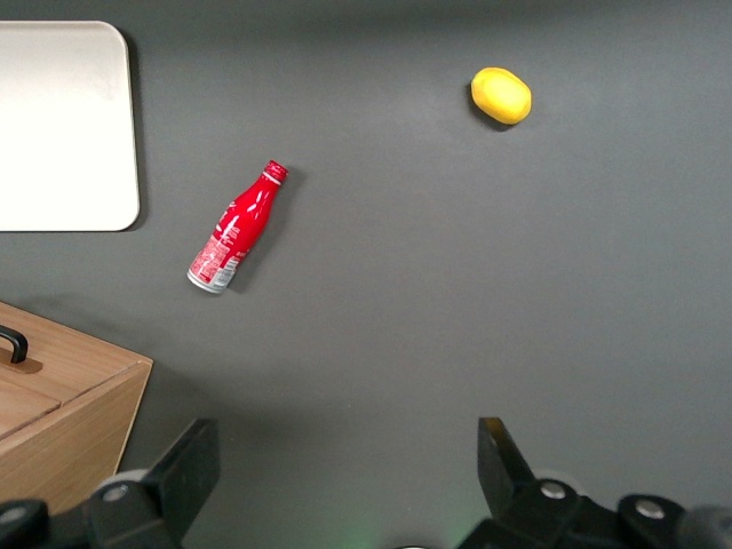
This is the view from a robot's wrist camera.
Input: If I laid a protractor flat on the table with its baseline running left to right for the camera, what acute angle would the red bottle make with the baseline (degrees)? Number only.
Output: 55
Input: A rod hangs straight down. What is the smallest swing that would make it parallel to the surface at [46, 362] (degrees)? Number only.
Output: 3
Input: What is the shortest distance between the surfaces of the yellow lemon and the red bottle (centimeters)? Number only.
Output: 24.8
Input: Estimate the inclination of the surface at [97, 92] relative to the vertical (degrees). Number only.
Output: 89
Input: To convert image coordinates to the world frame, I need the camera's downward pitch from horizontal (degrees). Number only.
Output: 83
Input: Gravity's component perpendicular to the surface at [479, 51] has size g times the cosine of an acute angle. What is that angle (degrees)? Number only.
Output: 0
